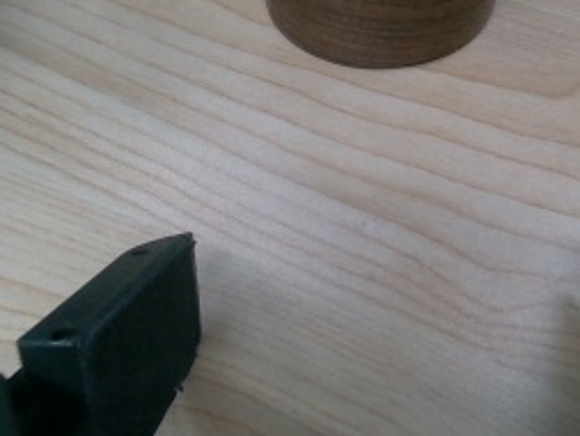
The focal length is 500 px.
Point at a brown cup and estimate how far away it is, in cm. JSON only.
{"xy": [383, 12], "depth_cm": 12.0}
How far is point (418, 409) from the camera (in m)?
0.096
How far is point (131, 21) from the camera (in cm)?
14.7
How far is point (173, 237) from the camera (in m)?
0.087
